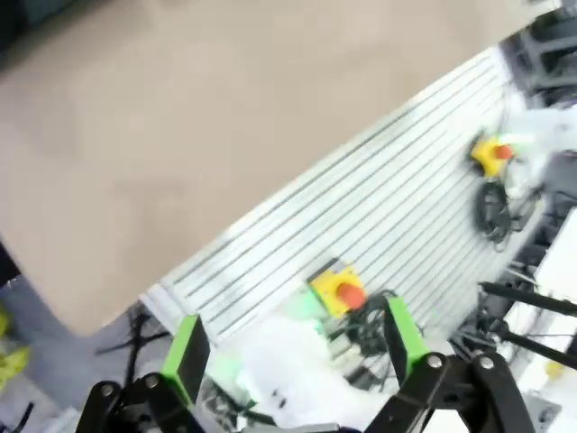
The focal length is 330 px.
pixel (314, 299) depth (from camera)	0.605 m
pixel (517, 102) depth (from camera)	0.752 m
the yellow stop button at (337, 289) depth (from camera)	0.554 m
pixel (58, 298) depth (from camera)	0.325 m
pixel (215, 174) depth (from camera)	0.381 m
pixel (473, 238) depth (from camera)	0.756 m
